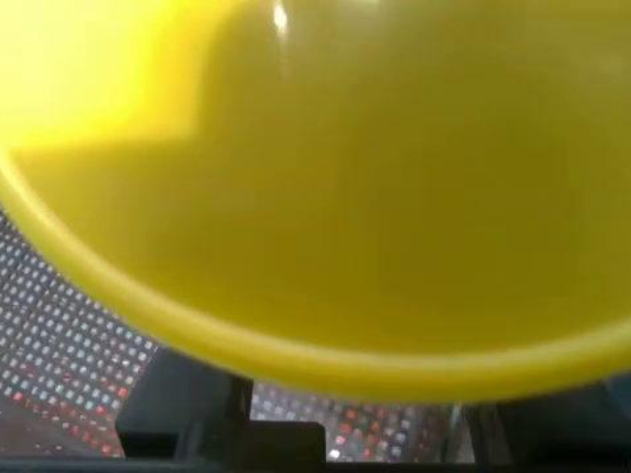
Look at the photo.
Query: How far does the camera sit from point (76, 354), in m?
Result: 0.379 meters
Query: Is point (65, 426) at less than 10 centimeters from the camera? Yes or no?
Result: no
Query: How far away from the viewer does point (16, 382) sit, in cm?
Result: 37.0 centimeters
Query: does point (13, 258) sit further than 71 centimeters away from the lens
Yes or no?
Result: no
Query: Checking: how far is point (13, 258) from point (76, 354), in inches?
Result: 4.6 inches
